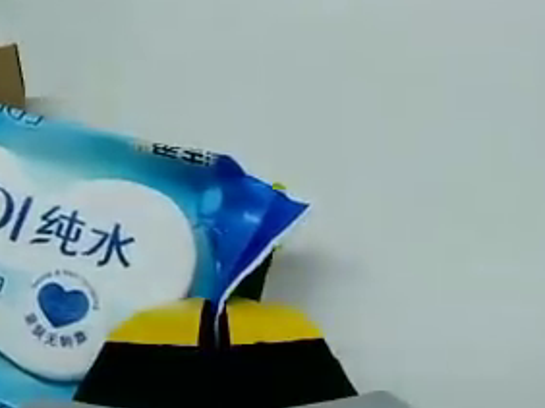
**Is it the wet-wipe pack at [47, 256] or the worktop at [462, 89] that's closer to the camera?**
the wet-wipe pack

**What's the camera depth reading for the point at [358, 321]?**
143 mm

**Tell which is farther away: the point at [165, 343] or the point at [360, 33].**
the point at [360, 33]

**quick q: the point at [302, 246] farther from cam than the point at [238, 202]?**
yes

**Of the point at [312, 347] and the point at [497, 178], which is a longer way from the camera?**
the point at [497, 178]

